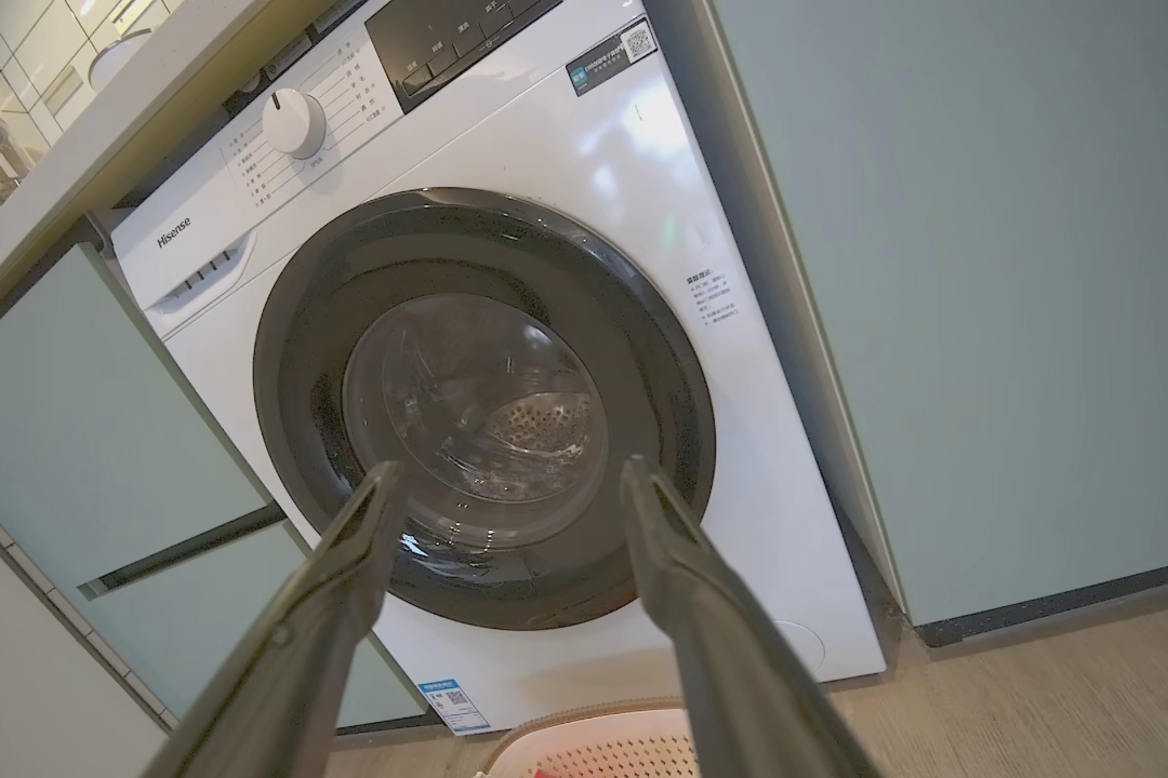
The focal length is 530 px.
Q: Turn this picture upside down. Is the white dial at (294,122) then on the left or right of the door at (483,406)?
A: right
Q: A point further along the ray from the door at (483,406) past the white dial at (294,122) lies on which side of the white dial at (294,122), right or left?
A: left
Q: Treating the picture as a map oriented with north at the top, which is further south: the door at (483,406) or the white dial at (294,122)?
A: the door
